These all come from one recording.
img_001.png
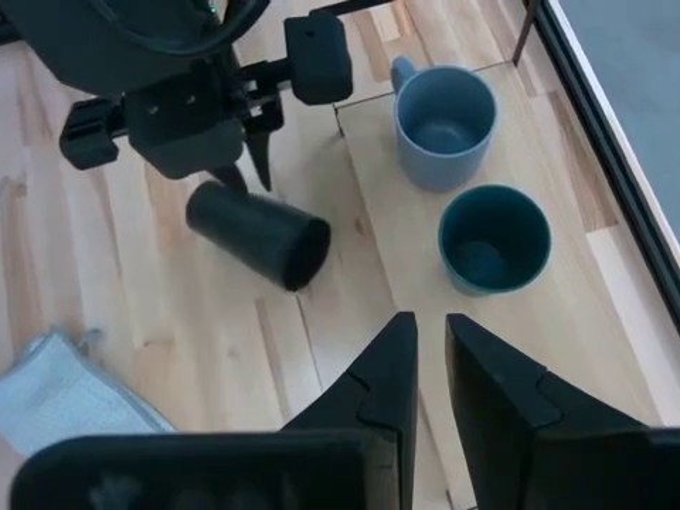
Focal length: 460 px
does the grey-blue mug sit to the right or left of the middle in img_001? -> right
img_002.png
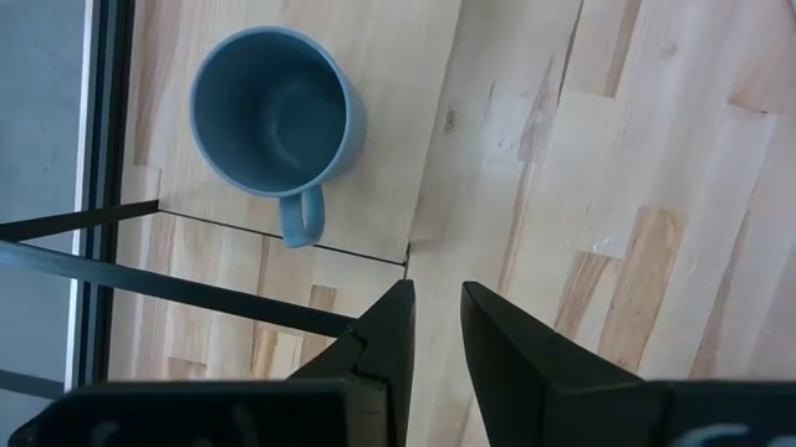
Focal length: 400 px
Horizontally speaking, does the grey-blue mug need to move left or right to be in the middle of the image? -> right
